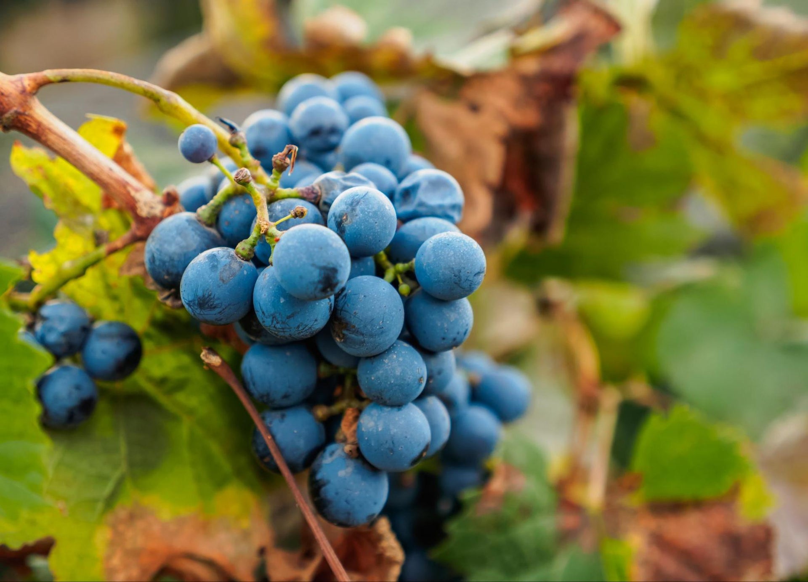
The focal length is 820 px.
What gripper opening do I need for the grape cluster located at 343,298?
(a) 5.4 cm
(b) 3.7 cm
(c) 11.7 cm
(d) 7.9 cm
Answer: (a) 5.4 cm
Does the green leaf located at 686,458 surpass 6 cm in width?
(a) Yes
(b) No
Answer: (b) No
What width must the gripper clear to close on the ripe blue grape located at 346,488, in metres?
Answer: 0.013 m.
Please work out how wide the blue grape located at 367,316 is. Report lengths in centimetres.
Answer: 1.4 cm.
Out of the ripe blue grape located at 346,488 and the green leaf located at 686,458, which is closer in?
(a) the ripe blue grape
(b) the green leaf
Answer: (a) the ripe blue grape
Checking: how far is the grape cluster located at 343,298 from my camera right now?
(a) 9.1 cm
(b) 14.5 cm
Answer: (b) 14.5 cm
